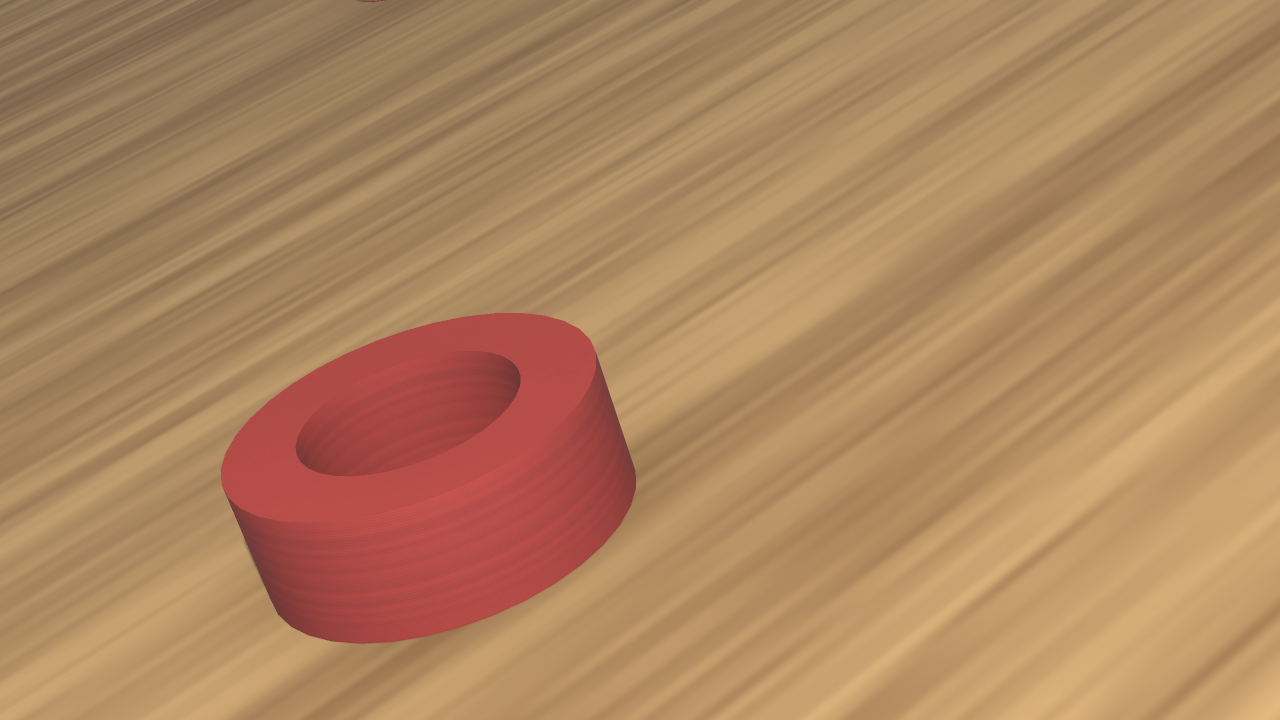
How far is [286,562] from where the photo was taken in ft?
1.001

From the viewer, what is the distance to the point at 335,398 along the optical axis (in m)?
0.330

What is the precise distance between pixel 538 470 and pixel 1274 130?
13.7 cm

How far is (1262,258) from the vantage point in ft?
1.076

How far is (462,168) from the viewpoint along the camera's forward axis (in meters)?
0.451

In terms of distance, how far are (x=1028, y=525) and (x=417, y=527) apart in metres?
0.076

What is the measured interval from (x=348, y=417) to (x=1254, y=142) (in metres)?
0.145

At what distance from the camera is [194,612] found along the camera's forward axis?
326 mm

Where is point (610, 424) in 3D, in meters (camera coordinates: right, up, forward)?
(-0.004, -0.009, 0.315)

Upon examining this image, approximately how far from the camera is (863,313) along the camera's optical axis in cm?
34.8

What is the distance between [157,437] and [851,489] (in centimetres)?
13.1

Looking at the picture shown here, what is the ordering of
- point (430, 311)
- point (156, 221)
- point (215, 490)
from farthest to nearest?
1. point (156, 221)
2. point (430, 311)
3. point (215, 490)

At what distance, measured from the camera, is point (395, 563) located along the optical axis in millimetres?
298

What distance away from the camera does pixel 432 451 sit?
1.112 ft

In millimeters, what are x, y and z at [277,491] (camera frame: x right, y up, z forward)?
(-47, -17, 308)

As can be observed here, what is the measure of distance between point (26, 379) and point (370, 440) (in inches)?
4.38

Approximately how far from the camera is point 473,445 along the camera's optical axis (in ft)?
0.997

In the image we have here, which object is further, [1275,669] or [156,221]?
[156,221]

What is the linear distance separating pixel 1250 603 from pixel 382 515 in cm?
10.6

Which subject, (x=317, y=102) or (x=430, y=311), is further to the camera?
(x=317, y=102)

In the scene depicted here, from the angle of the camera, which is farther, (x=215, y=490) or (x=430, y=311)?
(x=430, y=311)

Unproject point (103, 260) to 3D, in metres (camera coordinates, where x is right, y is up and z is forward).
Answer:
(-0.105, 0.020, 0.463)

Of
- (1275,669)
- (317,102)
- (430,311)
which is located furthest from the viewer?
(317,102)
